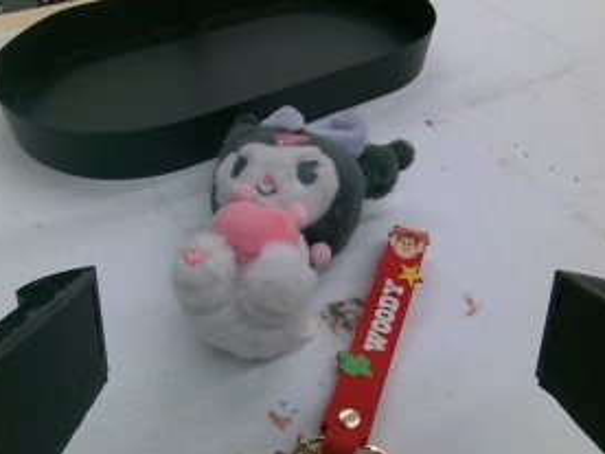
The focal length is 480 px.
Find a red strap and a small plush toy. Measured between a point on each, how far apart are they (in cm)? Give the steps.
Red strap: pixel (364, 360), depth ≈ 18.0 cm
Small plush toy: pixel (301, 172), depth ≈ 18.8 cm
Difference across the image ≈ 7.7 cm
Depth difference = 18.8 - 18.0 = 0.8 cm
Total distance = √(difference across the image² + depth difference²) = √(7.7² + 0.8²) = 7.7 cm
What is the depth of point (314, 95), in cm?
28.1
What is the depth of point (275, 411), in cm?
17.0
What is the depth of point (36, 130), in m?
0.242
